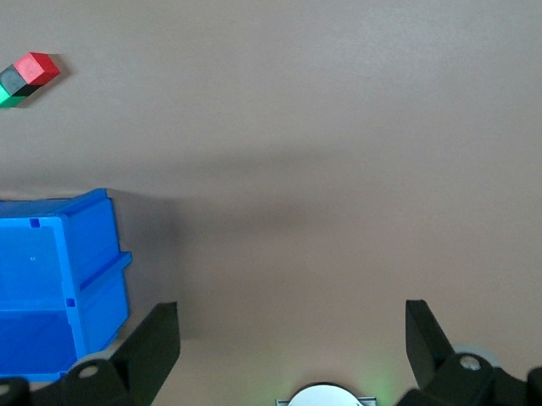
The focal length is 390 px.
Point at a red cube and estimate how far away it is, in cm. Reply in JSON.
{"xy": [34, 66], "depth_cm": 57.2}
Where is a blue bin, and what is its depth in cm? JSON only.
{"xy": [61, 261], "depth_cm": 52.2}
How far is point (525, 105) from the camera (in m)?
0.581
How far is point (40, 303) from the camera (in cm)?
69.8
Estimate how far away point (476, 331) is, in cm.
66.7
